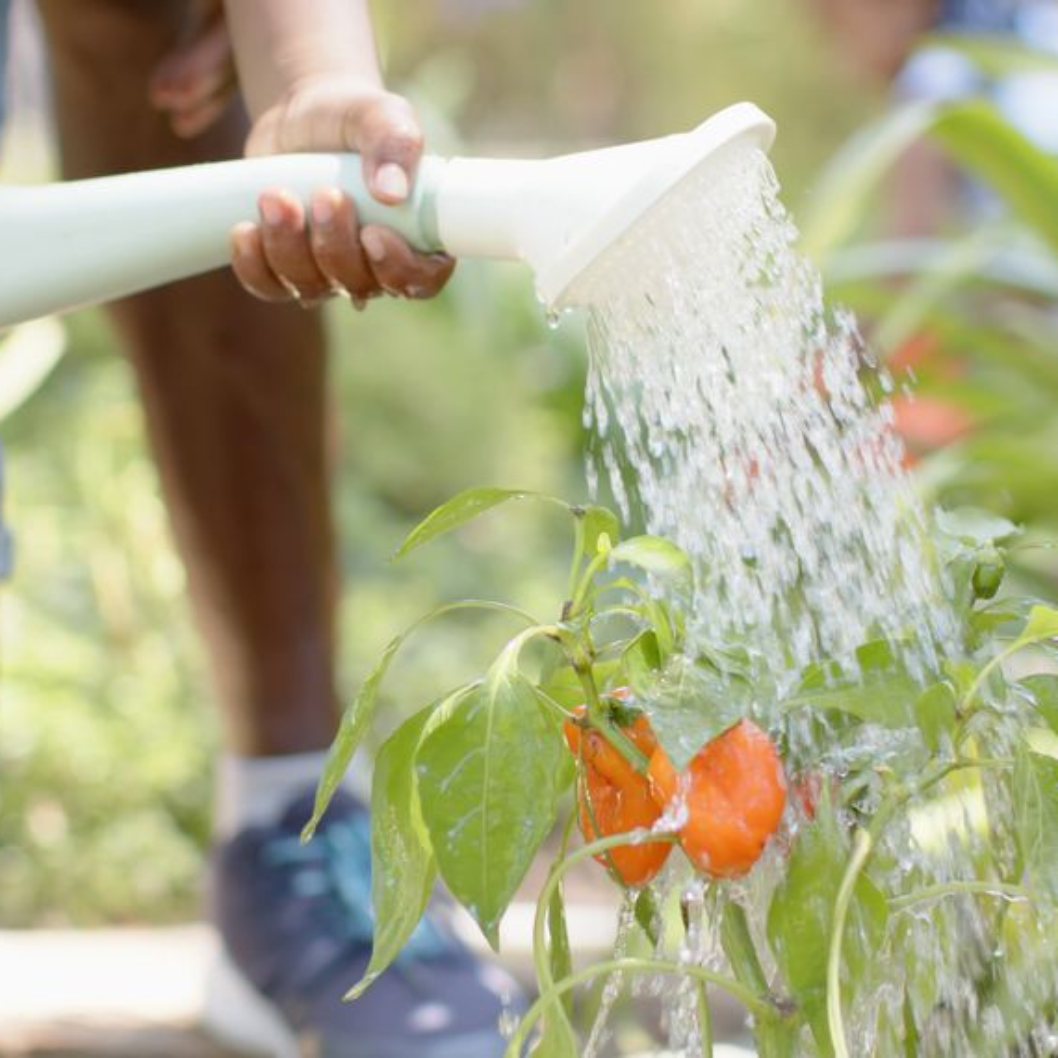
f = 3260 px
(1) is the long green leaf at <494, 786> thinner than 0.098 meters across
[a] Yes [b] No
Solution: a
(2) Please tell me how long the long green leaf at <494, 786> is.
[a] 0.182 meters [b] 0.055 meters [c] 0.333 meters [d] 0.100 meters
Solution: d
